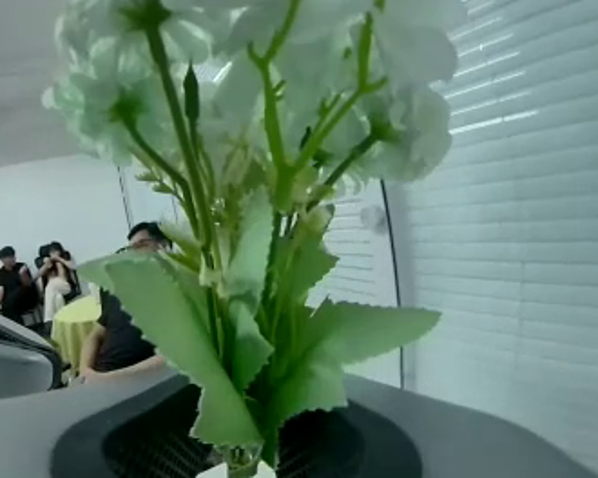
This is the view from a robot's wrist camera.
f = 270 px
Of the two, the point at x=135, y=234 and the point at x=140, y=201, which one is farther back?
the point at x=140, y=201
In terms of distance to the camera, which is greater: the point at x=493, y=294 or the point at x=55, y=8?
the point at x=55, y=8
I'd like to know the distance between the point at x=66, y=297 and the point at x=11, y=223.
roughly 1.32 metres
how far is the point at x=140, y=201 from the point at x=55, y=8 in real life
roughly 2.02 metres
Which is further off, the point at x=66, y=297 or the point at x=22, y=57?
the point at x=66, y=297
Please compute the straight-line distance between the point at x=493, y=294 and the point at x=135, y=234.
roughly 1.21 metres
